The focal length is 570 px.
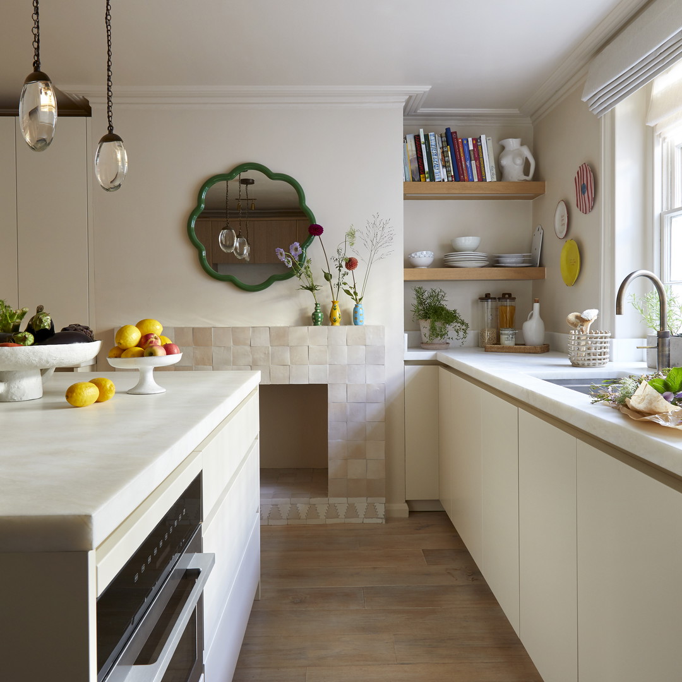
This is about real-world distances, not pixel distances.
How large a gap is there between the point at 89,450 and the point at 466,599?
1.81m

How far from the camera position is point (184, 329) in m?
3.13

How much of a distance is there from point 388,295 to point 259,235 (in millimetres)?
803

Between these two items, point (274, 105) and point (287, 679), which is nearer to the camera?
point (287, 679)

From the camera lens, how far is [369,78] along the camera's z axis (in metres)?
3.01

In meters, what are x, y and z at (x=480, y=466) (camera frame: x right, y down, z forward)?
(0.55, 0.50, 2.24)

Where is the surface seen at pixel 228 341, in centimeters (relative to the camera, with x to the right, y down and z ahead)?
(-62, 0, 312)

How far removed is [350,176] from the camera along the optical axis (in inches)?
126

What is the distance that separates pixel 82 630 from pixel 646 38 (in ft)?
8.59

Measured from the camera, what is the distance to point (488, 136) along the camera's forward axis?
11.9 ft

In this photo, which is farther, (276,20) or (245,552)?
(276,20)

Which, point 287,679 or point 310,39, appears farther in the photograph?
point 310,39

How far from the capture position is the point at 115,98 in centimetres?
314

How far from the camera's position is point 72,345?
4.66 feet

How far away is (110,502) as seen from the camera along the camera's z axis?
26.9 inches

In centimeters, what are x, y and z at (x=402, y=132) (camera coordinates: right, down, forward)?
(35, -118, 320)

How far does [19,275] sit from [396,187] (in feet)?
7.09

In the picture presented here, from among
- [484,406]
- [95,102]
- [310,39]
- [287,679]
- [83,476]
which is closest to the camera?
[83,476]

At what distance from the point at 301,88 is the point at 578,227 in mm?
1674

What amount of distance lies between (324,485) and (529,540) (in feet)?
6.04

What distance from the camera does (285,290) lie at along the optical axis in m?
3.22

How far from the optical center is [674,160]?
2.53 metres

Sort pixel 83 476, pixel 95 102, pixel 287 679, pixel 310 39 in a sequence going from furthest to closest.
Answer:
pixel 95 102 > pixel 310 39 > pixel 287 679 > pixel 83 476
